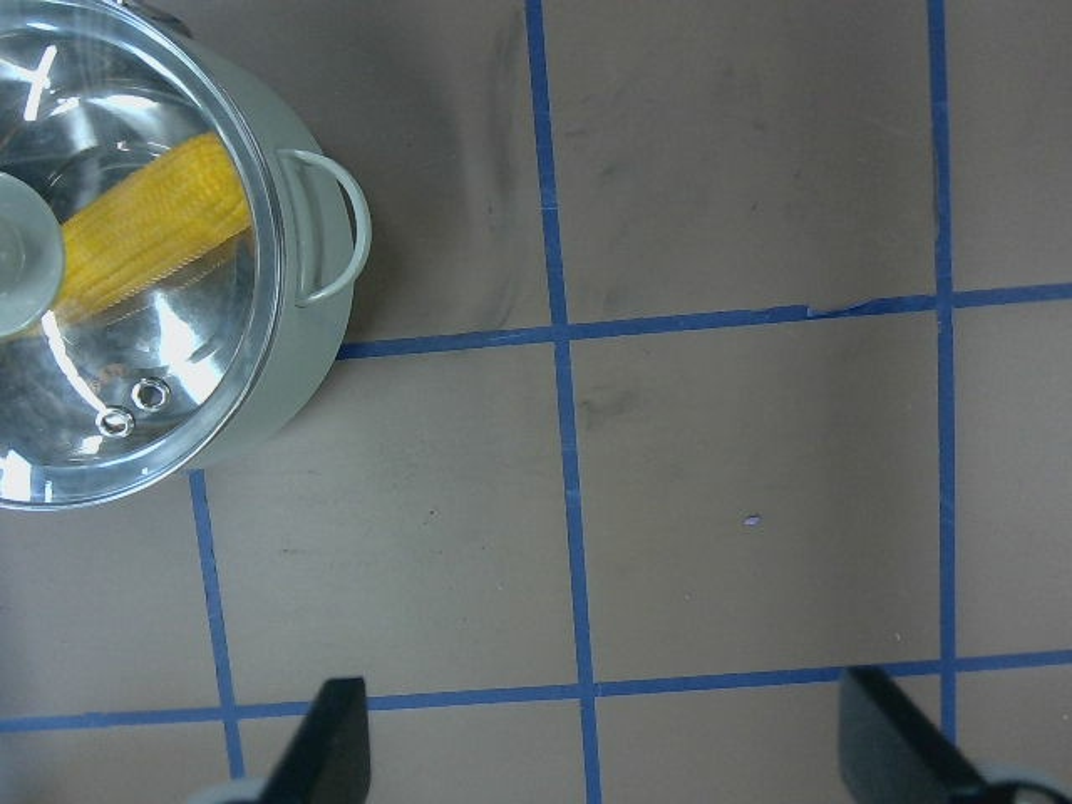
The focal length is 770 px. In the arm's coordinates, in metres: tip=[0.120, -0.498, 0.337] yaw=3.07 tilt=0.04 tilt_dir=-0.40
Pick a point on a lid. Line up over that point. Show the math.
Lid: at (139, 210)
Spot straight below the gripper: (582, 450)
Offset right in the image ≈ -0.224 m
Offset up in the image ≈ 0.140 m
Image right, in the arm's axes = (cos(yaw), sin(yaw)) = (cos(3.07), sin(3.07)) = (-0.997, 0.072)
Image up, in the arm's axes = (-sin(yaw), cos(yaw)) = (-0.072, -0.997)
Move = offset right × image right + offset up × image up = -0.224 × (-0.997, 0.072) + 0.140 × (-0.072, -0.997) = (0.213, -0.156) m
New position = tip + move = (0.120, -0.498) + (0.213, -0.156) = (0.333, -0.654) m
Distance to move = √(0.213² + (-0.156)²) = 0.264 m
Lined up already (within 0.02 m)? 0.264 ≥ 0.02, so no
